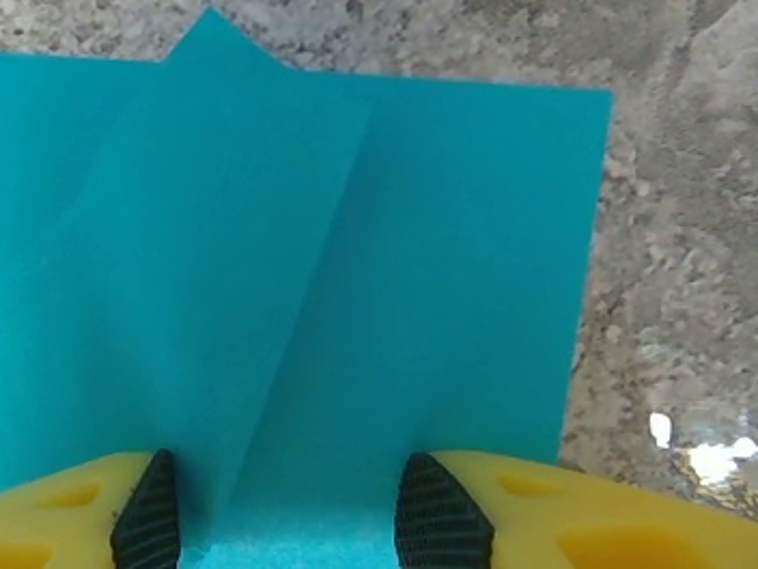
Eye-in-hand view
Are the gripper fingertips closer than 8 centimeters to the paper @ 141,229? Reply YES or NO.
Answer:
YES
